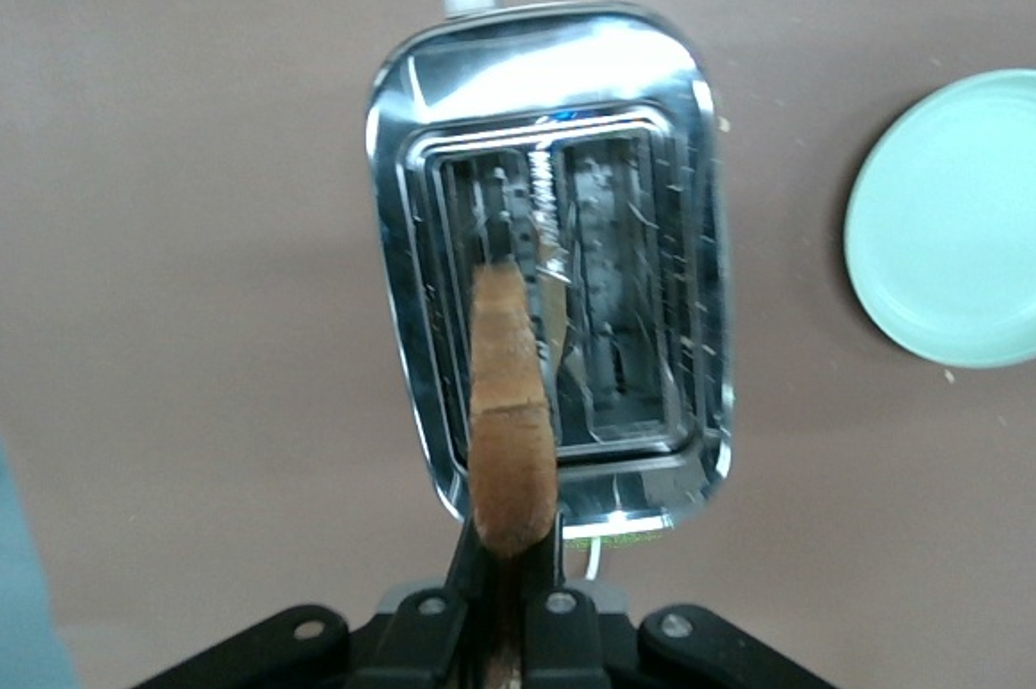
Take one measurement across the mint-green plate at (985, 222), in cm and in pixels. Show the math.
Real size ~ 20.0 cm
Opposite edges: (983, 74), (983, 366)
Size in the image = 366 - 74 = 292 px
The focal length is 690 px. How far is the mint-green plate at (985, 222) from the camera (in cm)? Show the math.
Distance = focal length * real size / size in the image = 690 * 20.0 / 292 = 47.3 cm
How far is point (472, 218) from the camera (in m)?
0.30
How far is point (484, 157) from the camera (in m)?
0.29
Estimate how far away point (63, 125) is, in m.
0.47
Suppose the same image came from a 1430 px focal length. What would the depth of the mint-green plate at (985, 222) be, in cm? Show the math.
Distance = focal length * real size / size in the image = 1430 * 20.0 / 292 = 97.9 cm
